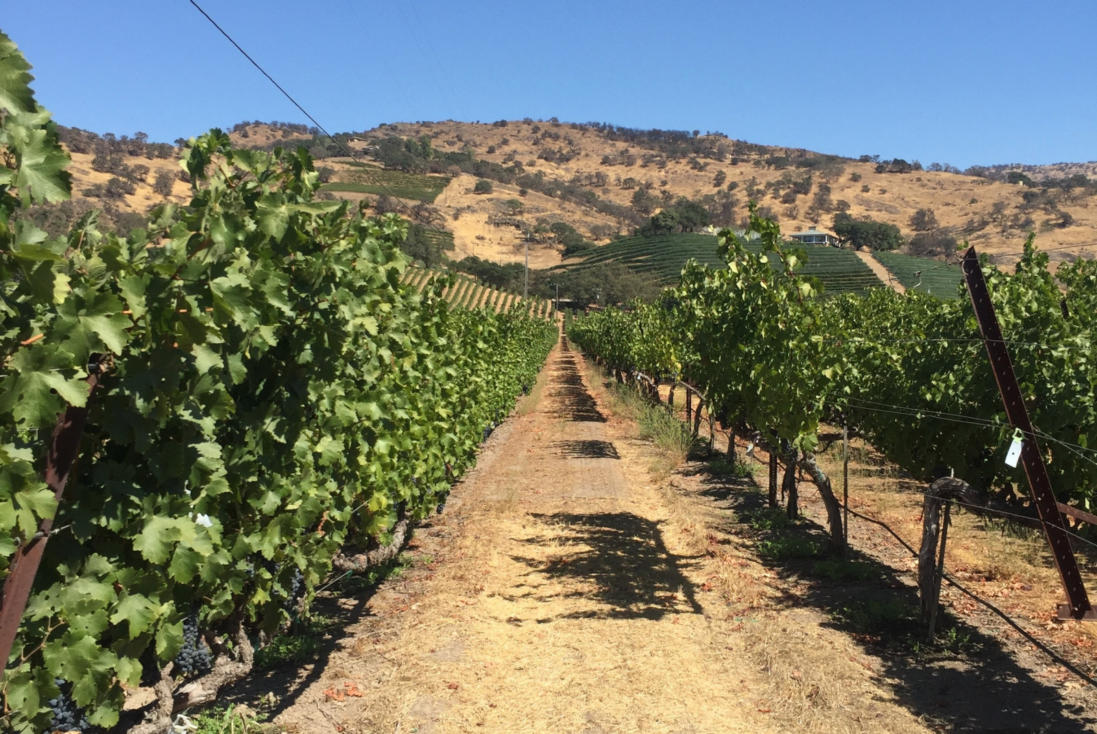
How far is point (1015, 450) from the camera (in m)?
4.676
